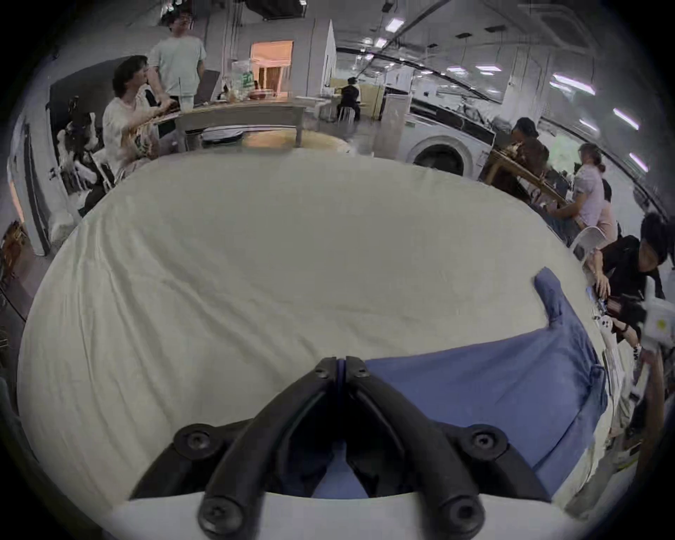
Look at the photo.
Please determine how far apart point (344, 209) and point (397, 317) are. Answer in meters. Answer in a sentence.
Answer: The Euclidean distance from point (344, 209) to point (397, 317) measures 0.225 meters.
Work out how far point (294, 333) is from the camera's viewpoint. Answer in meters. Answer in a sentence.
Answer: The camera depth at point (294, 333) is 0.194 meters.
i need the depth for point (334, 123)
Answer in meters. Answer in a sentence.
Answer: The range from the camera to point (334, 123) is 4.201 meters.
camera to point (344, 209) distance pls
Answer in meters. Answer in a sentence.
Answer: Point (344, 209) appears at a camera distance of 0.360 meters.
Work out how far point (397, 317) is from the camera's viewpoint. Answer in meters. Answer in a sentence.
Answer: In camera coordinates, point (397, 317) has a depth of 0.220 meters.
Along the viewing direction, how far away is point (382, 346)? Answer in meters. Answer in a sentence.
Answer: The z-distance from the camera to point (382, 346) is 0.195 meters.
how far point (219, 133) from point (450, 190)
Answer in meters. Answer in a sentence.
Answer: Point (219, 133) and point (450, 190) sit about 3.413 meters from each other.
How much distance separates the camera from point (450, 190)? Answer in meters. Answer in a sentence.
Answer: The distance between the camera and point (450, 190) comes out to 0.558 meters.
